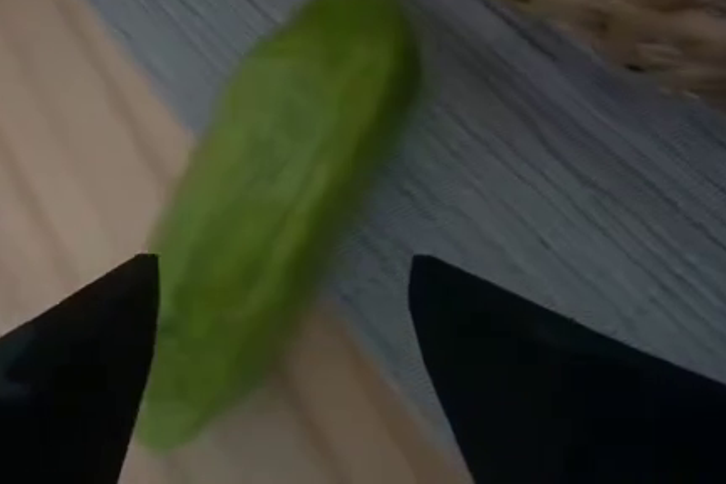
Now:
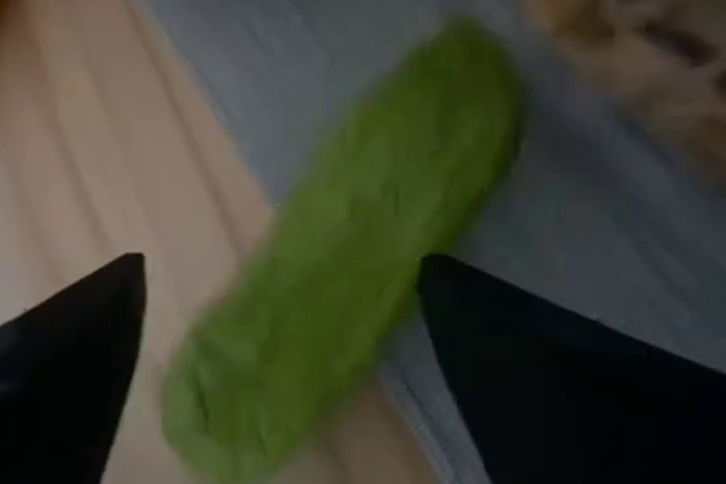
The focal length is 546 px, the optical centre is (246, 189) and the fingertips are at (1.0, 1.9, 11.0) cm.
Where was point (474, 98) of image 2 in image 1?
[367, 43]
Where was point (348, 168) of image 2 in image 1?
[248, 111]
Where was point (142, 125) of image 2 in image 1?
[67, 92]
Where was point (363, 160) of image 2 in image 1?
[264, 103]
